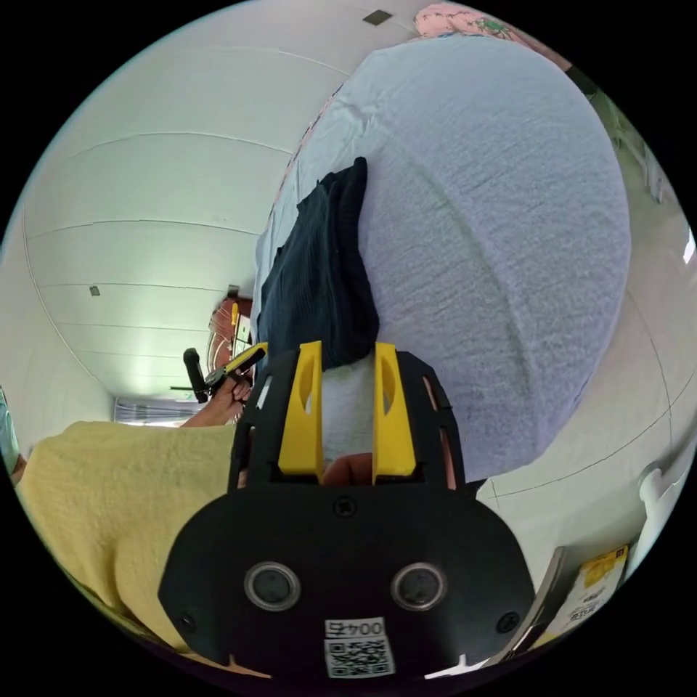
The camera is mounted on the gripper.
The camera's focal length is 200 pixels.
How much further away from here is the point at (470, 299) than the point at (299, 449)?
0.065 meters
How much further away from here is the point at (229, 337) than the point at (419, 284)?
1.893 meters
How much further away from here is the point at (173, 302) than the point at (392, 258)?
1.277 meters
